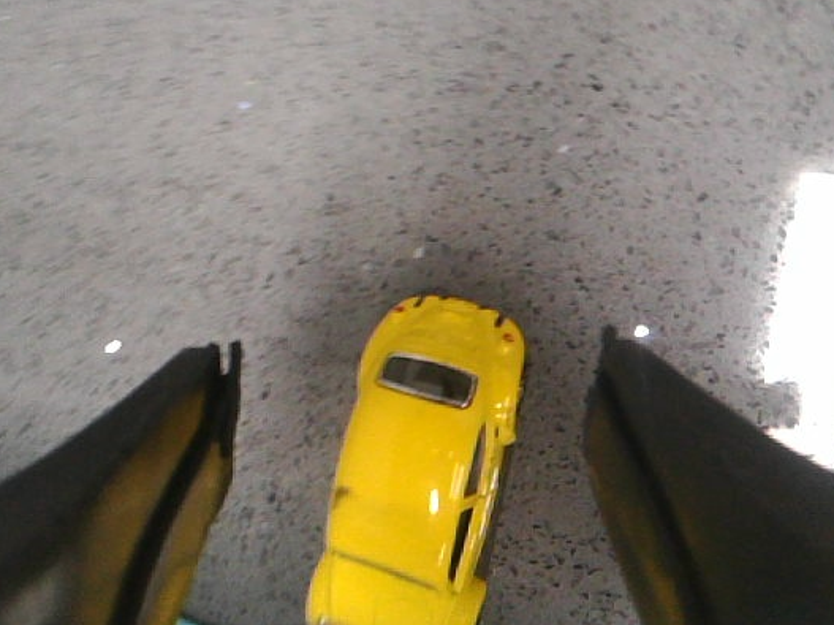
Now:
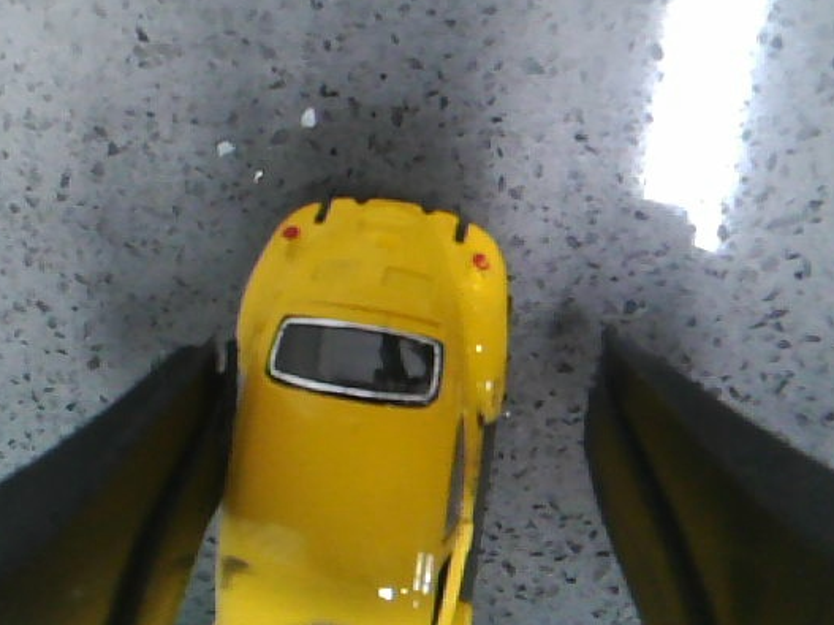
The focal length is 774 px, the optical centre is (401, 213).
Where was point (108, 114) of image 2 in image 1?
[302, 240]
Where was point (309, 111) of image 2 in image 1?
[418, 249]
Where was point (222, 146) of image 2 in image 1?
[365, 265]
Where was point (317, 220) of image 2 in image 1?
[416, 305]
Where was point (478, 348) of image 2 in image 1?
[500, 384]
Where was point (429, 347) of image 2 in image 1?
[469, 377]
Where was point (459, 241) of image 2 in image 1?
[498, 325]
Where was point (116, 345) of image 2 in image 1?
[280, 384]
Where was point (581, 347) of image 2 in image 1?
[571, 415]
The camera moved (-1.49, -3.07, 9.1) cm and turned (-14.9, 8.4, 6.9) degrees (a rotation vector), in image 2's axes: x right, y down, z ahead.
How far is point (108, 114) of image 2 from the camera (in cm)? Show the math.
Same point in image 1: (302, 240)
Lens distortion: small
Corrected for the turn = (302, 240) rotated by (14.9, -8.4, -6.9) degrees = (171, 53)
Parallax in x = 171 - 108 = 63 px
Pixels from centre = 171 - 401 = -230 px
Depth = (focal length * move right - pixels from centre * move ahead) / parallax = (774 * (-1.49) - (-230) * 9.1) / 63 = (-1153.26 - (-2093)) / 63 = 939.74 / 63 = 14.9 cm
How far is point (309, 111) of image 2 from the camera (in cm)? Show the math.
Same point in image 1: (418, 249)
Lens distortion: small
Corrected for the turn = (418, 249) rotated by (14.9, -8.4, -6.9) degrees = (295, 49)
Parallax in y = 49 - 111 = -62 px
Pixels from centre = 49 - 213 = -164 px
Depth = (focal length * move down - pixels from centre * move ahead) / parallax = (774 * (-3.07) - (-164) * 9.1) / (-62) = (-2376.18 - (-1492.4)) / (-62) = -883.78 / (-62) = 14.3 cm
